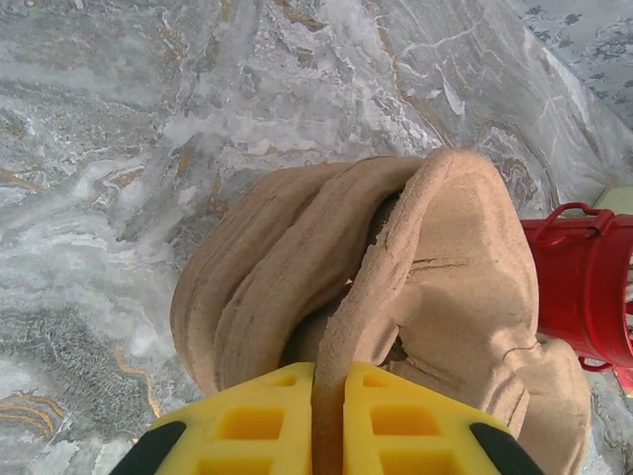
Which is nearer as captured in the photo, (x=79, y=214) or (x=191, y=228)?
(x=79, y=214)

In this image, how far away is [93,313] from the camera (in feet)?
0.590

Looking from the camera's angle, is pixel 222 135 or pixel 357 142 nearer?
pixel 222 135

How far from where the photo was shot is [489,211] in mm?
119

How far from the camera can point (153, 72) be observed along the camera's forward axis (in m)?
0.191

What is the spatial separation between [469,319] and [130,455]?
0.119 m

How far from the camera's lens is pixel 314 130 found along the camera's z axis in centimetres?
23.5

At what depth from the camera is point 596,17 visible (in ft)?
1.096

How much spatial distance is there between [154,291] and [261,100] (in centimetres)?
11.8

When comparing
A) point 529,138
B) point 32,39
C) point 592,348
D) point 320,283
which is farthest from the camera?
point 529,138

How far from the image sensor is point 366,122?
25.4 cm

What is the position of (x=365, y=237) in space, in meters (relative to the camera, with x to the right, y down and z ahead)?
(0.011, 0.000, 0.101)

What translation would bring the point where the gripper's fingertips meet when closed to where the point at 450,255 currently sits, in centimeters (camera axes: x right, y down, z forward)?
(4.2, -2.9, 3.8)

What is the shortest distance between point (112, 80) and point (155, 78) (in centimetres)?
2.0

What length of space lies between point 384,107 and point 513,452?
0.782ft

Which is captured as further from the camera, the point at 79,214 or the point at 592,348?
the point at 592,348

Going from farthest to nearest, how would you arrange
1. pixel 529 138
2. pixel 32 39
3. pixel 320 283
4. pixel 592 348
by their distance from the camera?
pixel 529 138 → pixel 592 348 → pixel 32 39 → pixel 320 283

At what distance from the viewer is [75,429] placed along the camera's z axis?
17.7 cm

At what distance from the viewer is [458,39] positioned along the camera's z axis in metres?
0.296

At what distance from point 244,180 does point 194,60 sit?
0.218 feet

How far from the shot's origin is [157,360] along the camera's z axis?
19.4cm

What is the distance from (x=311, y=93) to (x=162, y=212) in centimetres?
11.2

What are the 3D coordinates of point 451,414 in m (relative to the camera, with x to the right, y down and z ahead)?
(0.022, 0.030, 0.066)

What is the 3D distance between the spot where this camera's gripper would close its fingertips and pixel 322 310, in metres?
0.018

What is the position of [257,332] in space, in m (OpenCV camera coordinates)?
(-0.016, 0.023, 0.097)

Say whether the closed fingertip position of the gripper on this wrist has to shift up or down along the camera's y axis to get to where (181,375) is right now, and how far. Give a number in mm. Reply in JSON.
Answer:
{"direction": "down", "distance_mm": 36}

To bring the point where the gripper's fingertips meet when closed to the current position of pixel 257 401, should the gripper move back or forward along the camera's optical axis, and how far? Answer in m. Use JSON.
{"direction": "back", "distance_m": 0.022}
